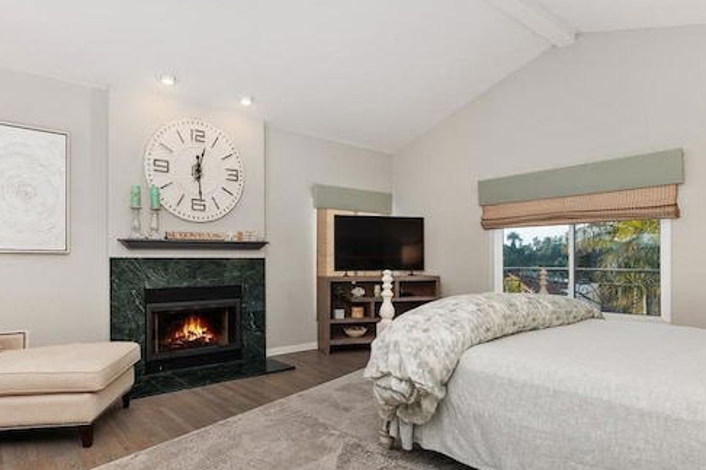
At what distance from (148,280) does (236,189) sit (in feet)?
3.84

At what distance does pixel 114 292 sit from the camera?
11.6ft

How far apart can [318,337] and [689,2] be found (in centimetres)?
413

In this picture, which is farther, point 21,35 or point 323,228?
point 323,228

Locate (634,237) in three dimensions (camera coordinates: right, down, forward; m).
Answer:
(2.39, 0.03, 3.76)

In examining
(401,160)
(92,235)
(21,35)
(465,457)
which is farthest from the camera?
(401,160)

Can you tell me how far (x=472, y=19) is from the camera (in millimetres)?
3610

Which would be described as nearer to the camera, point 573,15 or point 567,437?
point 567,437

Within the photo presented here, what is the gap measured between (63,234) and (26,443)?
1672 mm

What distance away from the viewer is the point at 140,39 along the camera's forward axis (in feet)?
10.4

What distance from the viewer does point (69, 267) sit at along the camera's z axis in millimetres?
3400

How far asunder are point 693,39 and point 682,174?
101 centimetres

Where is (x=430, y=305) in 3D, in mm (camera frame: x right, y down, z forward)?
(392, 362, 2190)

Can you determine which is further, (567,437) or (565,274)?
(565,274)

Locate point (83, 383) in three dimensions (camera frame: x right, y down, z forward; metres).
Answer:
(-1.45, 0.80, 2.23)

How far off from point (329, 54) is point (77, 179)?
90.3 inches

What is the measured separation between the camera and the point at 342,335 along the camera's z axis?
4.71 metres

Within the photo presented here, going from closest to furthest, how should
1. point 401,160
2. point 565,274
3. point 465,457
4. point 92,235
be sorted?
point 465,457 < point 92,235 < point 565,274 < point 401,160

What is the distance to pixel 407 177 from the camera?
5467mm

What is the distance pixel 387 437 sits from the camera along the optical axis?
2.20 meters

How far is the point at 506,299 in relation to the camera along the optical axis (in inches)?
89.0

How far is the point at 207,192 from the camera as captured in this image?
404cm

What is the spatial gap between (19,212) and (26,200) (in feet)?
0.33
